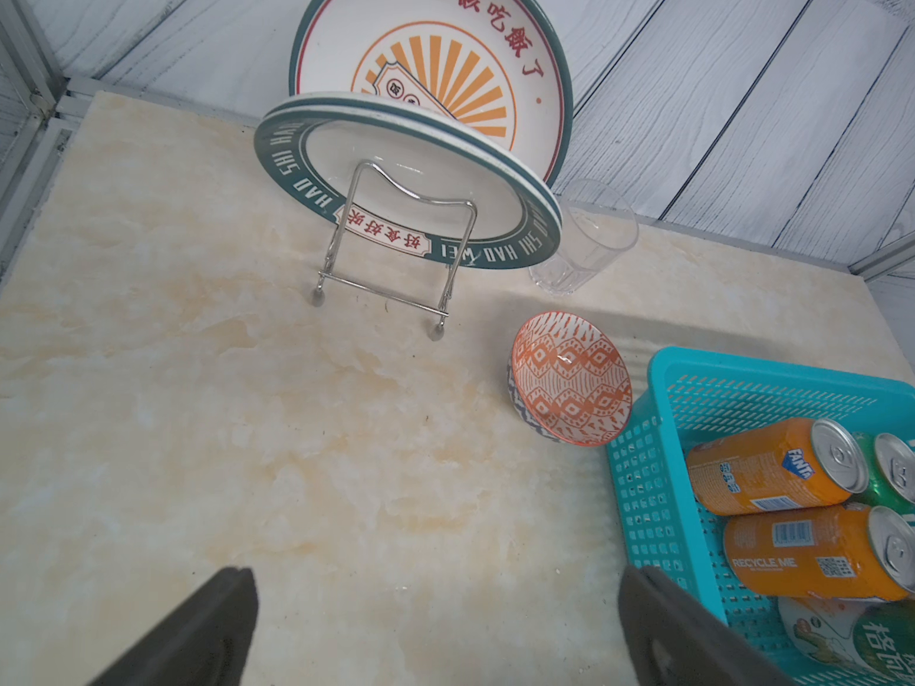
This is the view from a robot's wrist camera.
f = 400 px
**Would a 58 cm advance of the TCP along its approach vector fall short of the turquoise basket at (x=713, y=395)? Reply YES or NO.**
NO.

**What distance along the pointing axis separates the jaws from the orange can at (x=796, y=463) (cm)?**
Around 17.0 cm forward.

**Which direction, left or right, aligns the end effector with the orange can at (x=796, y=463)?**
Right!

**Left or right of the gripper: the turquoise basket?**
Right, no doubt.

**The orange-patterned bowl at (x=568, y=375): nearer than 76 cm to the end effector's fingertips? Reply YES or NO.**
YES.

